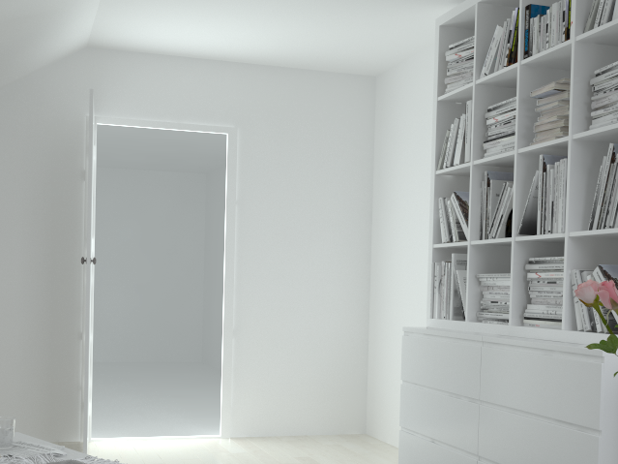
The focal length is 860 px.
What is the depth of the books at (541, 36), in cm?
360.0
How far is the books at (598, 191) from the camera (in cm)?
327.0
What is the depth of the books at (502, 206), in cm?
403.9
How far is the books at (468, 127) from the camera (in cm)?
412.3
